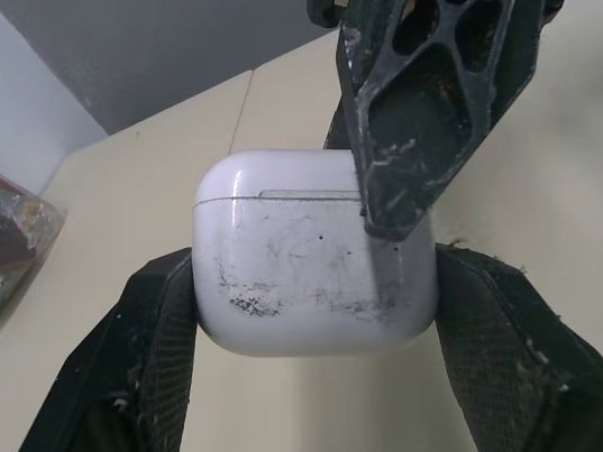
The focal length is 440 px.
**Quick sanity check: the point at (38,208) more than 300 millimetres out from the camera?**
yes

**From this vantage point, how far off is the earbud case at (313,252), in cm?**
8.3 centimetres

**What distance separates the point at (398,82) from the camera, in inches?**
2.5 inches

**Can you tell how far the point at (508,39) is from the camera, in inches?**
2.5 inches

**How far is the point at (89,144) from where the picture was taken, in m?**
0.795 metres

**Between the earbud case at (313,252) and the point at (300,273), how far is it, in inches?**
0.2 inches

